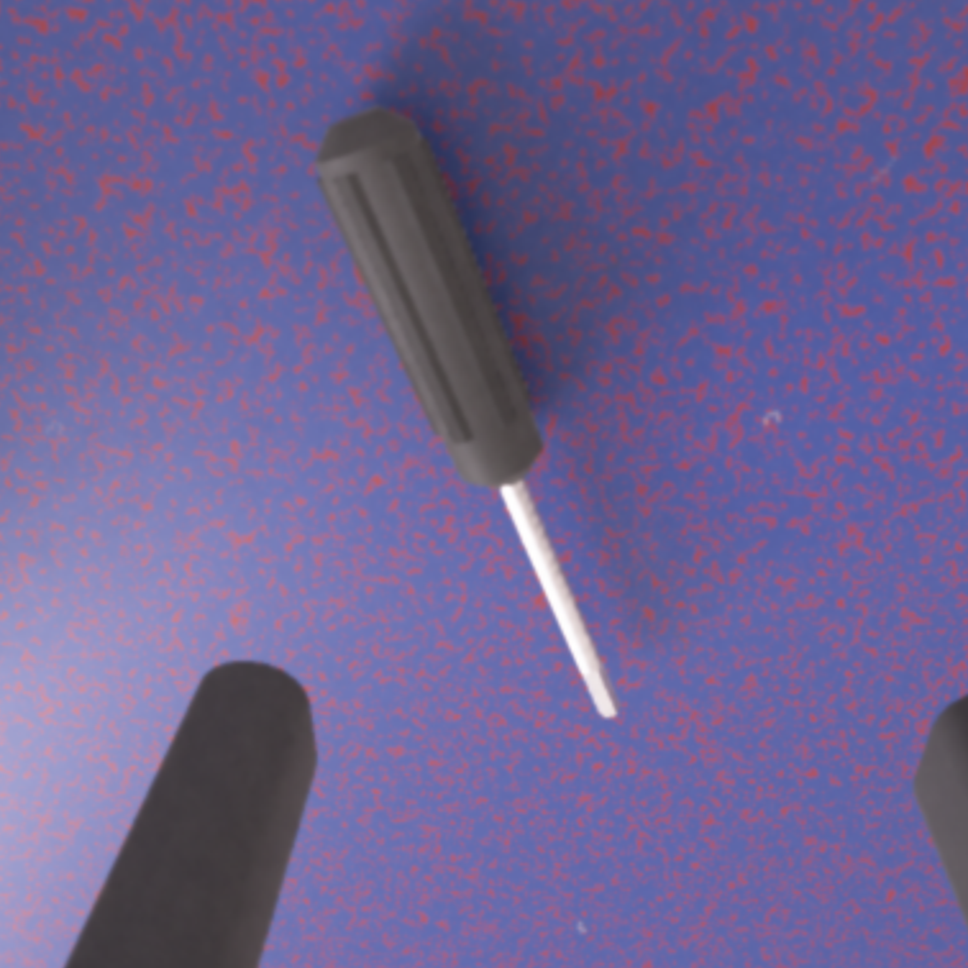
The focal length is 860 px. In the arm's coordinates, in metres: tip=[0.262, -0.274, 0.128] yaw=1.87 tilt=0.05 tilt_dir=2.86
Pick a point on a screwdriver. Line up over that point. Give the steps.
Screwdriver: at (446, 331)
Where the gripper would land: (599, 567)
Error right in the image ≈ -0.022 m
Error up in the image ≈ 0.044 m
Image right, in the arm's axes = (cos(yaw), sin(yaw)) = (cos(1.87), sin(1.87)) = (-0.295, 0.956)
Image up, in the arm's axes = (-sin(yaw), cos(yaw)) = (-0.956, -0.295)
Move = error right · image right + error up · image up = -0.022 · (-0.295, 0.956) + 0.044 · (-0.956, -0.295) = (-0.036, -0.034) m
Goal = tip + move = (0.262, -0.274) + (-0.036, -0.034) = (0.226, -0.308) m
Length of the move = √((-0.036)² + (-0.034)²) = 0.050 m
Lined up before moving (within 0.02 m)? 0.050 ≥ 0.02, so no
